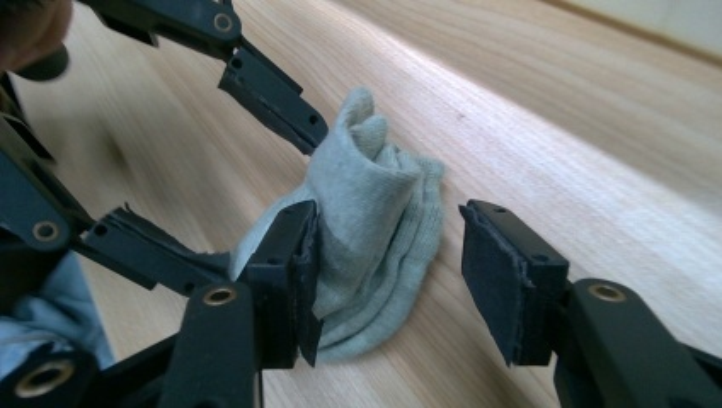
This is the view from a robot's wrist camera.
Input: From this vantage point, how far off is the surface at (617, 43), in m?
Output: 0.129m
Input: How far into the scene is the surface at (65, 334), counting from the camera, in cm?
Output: 21.3cm
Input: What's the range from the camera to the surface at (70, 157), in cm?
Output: 20.3cm
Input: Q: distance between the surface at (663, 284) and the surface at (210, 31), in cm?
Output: 14.2cm
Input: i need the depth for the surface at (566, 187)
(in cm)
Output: 11.6cm
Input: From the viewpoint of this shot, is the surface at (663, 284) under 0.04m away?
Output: No
